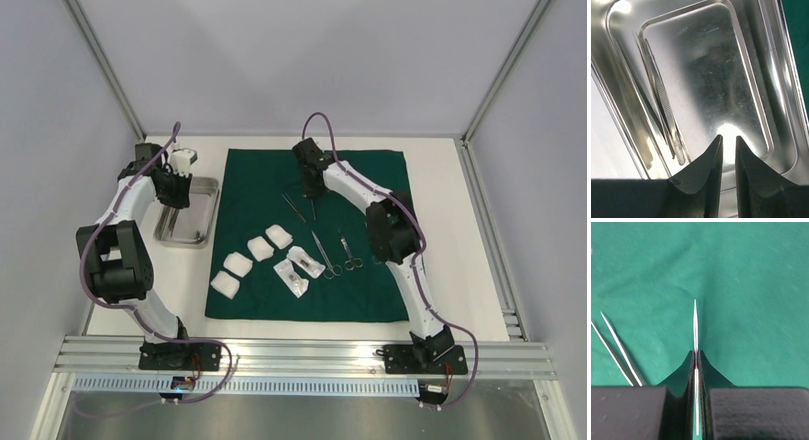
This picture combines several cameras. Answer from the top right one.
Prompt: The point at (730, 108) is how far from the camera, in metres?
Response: 0.225 m.

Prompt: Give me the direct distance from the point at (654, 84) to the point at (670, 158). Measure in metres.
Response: 0.082 m.

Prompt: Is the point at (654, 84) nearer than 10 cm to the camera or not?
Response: No.

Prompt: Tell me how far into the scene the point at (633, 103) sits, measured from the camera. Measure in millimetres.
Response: 228 mm.

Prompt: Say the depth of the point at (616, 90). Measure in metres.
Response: 0.207 m.

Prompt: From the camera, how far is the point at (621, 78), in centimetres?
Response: 22.1 cm.

